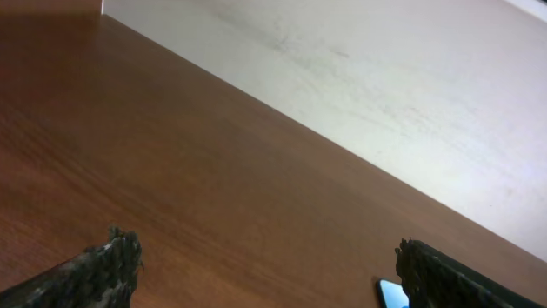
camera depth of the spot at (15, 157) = 10.8 inches.
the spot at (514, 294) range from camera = 2.5 inches.
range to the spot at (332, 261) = 13.8 inches.
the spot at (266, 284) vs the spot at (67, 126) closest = The spot at (266, 284).
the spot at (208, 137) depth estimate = 17.5 inches.
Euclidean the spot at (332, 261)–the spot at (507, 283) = 14.7 inches.
